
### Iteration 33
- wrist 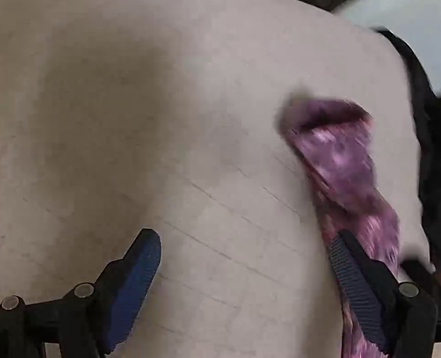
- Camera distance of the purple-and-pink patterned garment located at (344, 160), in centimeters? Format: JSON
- {"value_cm": 23.6}
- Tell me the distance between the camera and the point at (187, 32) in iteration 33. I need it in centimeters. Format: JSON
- {"value_cm": 24.5}
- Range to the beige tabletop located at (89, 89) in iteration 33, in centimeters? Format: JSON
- {"value_cm": 19.1}

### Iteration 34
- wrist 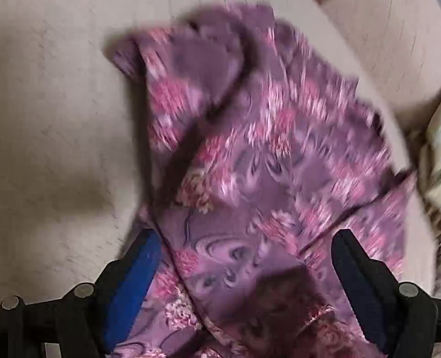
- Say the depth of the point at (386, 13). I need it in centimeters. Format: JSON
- {"value_cm": 37.4}
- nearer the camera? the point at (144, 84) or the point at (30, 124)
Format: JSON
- {"value": "point at (30, 124)"}
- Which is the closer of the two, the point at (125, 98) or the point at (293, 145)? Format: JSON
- {"value": "point at (125, 98)"}

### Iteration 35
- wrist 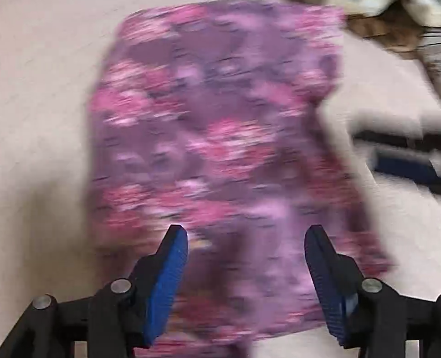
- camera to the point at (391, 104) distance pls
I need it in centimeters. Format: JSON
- {"value_cm": 36.5}
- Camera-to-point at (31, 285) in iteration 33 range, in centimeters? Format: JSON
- {"value_cm": 14.8}
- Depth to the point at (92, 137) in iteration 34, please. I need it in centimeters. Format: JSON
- {"value_cm": 16.0}

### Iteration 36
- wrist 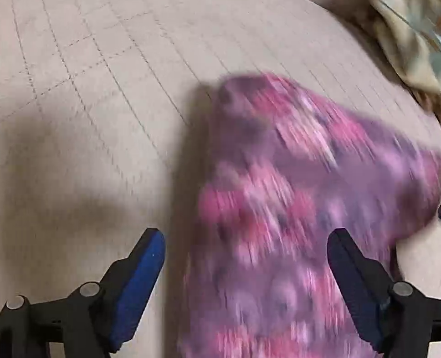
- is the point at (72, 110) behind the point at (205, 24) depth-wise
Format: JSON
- {"value": false}
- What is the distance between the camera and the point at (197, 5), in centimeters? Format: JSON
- {"value_cm": 28.2}
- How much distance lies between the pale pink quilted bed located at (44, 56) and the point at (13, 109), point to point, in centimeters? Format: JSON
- {"value_cm": 5.8}
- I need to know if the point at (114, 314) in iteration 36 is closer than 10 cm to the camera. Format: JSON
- {"value": true}
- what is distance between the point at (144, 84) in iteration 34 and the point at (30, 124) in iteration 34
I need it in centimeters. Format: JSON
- {"value_cm": 8.4}
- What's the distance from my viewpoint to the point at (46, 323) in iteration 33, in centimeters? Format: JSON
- {"value_cm": 6.2}
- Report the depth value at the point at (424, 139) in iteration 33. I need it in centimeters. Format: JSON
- {"value_cm": 42.5}
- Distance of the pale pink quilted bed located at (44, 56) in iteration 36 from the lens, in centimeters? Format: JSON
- {"value_cm": 20.4}
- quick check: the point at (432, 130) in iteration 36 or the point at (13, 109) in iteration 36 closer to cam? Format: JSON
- {"value": "point at (13, 109) in iteration 36"}
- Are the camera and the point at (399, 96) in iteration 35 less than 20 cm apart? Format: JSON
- {"value": false}
